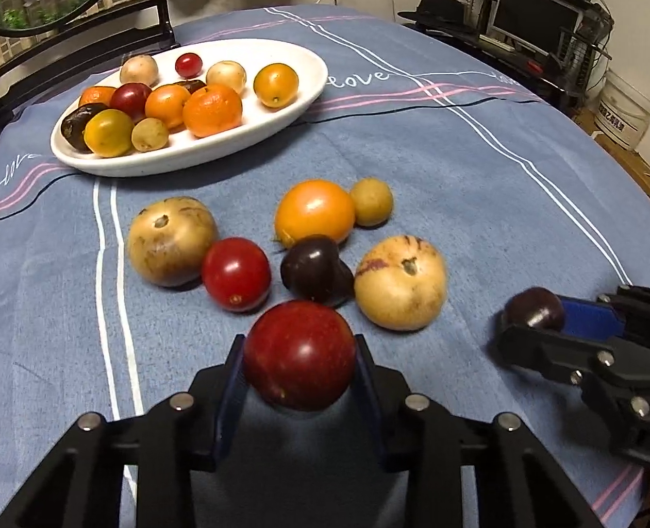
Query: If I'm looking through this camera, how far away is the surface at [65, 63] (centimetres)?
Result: 29.4 cm.
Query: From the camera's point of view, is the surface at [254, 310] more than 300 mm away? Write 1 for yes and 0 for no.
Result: 0
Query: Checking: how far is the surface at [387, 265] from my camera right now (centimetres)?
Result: The camera is 12.3 cm from the surface at [387, 265].
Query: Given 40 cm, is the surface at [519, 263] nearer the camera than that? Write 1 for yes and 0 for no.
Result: 1
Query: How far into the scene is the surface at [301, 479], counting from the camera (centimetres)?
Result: I'd estimate 9.7 cm.
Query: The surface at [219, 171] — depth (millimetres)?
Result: Around 195 mm.
